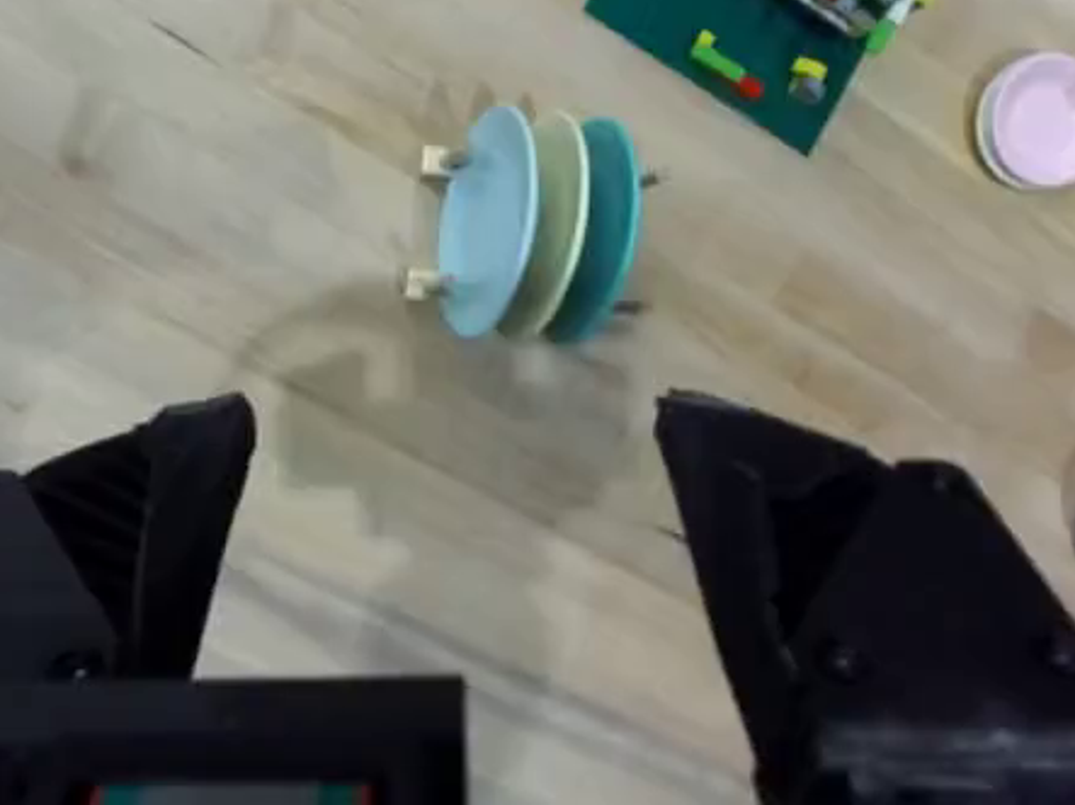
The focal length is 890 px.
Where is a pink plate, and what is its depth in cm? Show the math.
Pixel: (1042, 120)
Opposite edges: (1049, 54), (1049, 185)
Size in the image = 185 - 54 = 131 px
Real size ≈ 7.8 cm
Distance = focal length · real size / size in the image = 890 · 7.8 / 131 = 53.0 cm
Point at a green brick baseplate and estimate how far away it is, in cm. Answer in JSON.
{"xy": [729, 42], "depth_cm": 51.4}
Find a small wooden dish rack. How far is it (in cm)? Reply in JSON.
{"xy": [421, 289], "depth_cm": 47.9}
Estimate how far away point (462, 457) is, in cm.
50.7
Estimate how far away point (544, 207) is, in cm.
40.2
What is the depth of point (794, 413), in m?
0.54
